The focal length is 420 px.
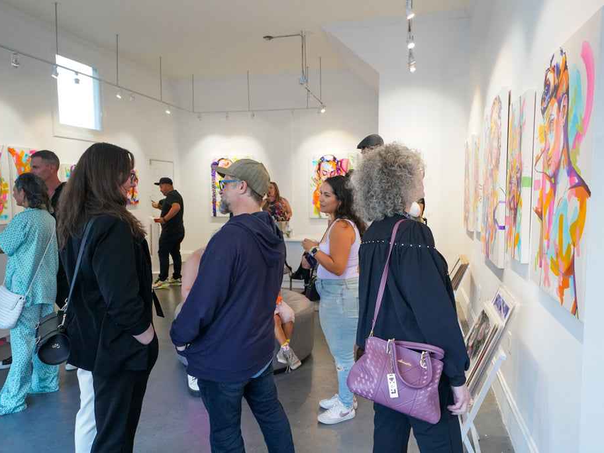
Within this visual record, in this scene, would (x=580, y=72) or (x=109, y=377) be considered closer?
(x=580, y=72)

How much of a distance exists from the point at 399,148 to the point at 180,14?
5.17 meters

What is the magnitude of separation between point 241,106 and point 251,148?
2.99ft

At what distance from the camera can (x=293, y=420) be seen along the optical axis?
3053 millimetres

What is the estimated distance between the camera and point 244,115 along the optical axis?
9028 millimetres

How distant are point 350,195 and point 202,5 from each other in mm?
4049

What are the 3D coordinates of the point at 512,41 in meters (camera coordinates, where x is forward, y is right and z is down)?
(2.96, 1.51, -1.33)

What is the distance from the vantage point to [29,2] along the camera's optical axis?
528 cm

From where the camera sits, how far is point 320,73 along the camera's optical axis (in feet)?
27.4

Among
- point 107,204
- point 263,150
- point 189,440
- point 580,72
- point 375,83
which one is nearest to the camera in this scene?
point 580,72

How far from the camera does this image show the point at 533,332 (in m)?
2.29

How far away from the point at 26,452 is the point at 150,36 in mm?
5933

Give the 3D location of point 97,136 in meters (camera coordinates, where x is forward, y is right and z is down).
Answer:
(6.98, -3.39, -1.49)

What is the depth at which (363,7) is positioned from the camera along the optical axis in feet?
17.6

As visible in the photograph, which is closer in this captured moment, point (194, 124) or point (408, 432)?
point (408, 432)

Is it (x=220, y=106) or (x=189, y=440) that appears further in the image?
(x=220, y=106)

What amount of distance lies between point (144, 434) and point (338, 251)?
1851mm

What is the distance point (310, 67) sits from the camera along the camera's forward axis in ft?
27.3

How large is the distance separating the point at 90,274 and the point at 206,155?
25.4 feet

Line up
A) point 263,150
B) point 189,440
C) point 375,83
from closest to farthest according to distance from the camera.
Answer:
point 189,440 → point 375,83 → point 263,150

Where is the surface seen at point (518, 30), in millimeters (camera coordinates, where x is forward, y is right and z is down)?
(2759, 1457, -1318)

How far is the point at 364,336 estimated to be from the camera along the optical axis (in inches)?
68.1

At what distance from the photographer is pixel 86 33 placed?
21.1 feet
